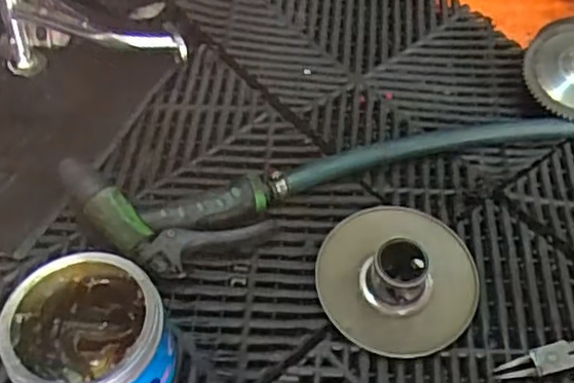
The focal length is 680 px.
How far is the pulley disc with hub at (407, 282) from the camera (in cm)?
53.8
